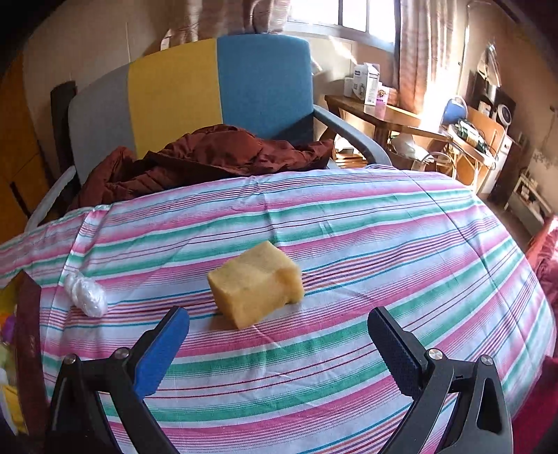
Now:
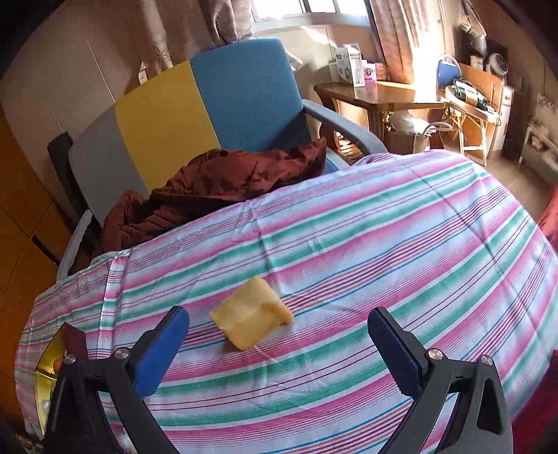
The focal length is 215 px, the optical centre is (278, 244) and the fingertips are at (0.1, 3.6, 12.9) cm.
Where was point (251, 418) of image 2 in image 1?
[243, 417]
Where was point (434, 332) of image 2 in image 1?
[442, 329]
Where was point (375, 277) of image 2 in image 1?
[386, 267]
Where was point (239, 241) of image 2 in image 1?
[242, 211]
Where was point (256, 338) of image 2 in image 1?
[258, 314]
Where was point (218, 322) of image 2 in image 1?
[208, 294]
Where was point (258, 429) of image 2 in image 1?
[252, 431]
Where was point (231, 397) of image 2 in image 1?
[217, 388]
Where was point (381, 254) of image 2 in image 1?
[391, 248]
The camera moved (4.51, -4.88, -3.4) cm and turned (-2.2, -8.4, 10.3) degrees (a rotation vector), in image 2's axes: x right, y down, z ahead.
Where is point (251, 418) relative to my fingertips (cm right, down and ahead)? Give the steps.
In image 1: (243, 417)
Lens distortion: too large to triangulate
Depth ≈ 17.4 cm
Right of the camera ≈ -2.9 cm
Down from the camera ≈ 18.7 cm
Offset = (right, down, depth) − fingertips = (-2.9, 18.7, 17.4) − (0.1, 3.6, 12.9) = (-3.0, 15.1, 4.5) cm
Is that point where the fingertips would close? no
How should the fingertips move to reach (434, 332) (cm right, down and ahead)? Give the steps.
In image 1: (442, 329)
Lens distortion: too large to triangulate
Depth ≈ 18.4 cm
Right of the camera ≈ 18.1 cm
Down from the camera ≈ 10.2 cm
Offset = (right, down, depth) − fingertips = (18.1, 10.2, 18.4) − (0.1, 3.6, 12.9) = (18.0, 6.6, 5.5) cm
Is that point where the fingertips would close? no
